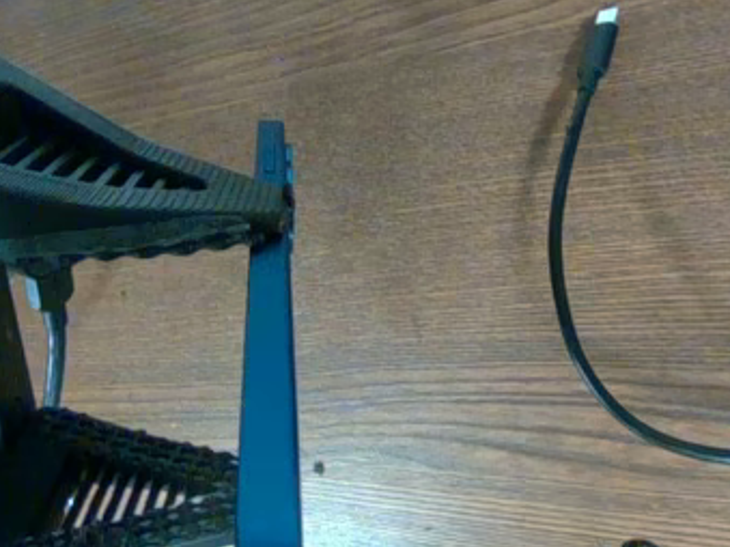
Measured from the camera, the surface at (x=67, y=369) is 414 millimetres away.
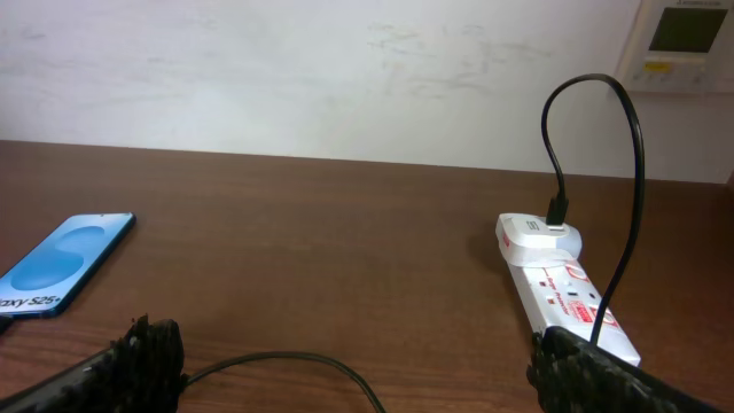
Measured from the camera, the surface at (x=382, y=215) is 479 millimetres away.
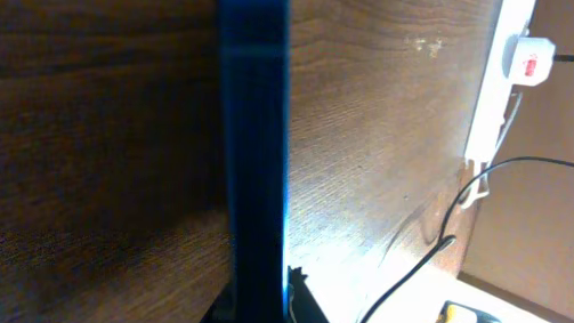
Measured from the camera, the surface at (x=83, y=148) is 78 millimetres away.
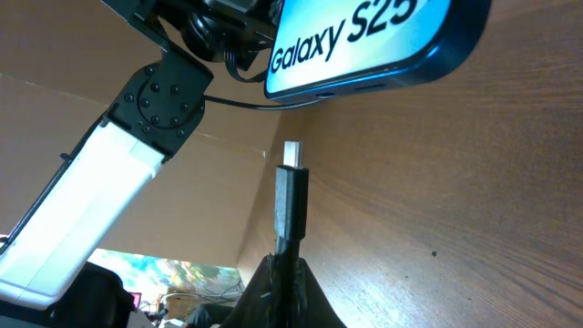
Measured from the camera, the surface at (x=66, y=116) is 713 millimetres away.
